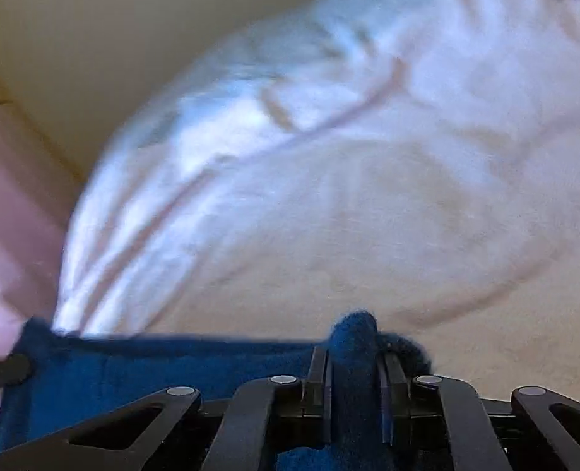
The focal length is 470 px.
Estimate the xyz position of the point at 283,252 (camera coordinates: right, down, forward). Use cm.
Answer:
(-0.4, 1.1, 31.9)

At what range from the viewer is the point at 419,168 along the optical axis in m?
0.303

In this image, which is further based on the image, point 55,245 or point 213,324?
point 55,245

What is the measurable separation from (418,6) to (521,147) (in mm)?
332

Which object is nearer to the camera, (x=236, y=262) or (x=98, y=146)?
(x=236, y=262)

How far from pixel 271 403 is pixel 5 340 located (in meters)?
1.147

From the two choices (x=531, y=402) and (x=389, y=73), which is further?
(x=389, y=73)

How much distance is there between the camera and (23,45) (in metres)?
1.245

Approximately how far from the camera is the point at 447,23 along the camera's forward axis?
17.46 inches

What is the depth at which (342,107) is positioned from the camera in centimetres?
42.5

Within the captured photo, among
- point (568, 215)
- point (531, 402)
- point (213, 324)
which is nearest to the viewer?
point (531, 402)

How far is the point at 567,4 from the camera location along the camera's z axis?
34.7 cm

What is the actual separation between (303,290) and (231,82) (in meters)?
0.426

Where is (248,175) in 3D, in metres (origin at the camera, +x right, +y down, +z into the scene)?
(-0.037, -0.054, 0.417)

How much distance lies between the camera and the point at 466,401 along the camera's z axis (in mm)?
81

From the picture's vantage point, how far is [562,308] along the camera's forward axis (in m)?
0.182

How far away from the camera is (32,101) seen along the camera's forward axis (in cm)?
134.4

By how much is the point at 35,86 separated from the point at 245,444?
1.592 metres

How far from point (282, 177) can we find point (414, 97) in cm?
13.0

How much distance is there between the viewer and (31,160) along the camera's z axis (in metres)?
1.290

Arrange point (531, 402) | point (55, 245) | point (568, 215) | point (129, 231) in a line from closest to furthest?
point (531, 402), point (568, 215), point (129, 231), point (55, 245)

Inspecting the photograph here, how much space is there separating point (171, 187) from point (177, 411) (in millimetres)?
420

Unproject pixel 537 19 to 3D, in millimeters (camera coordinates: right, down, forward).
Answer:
(222, -205, 357)
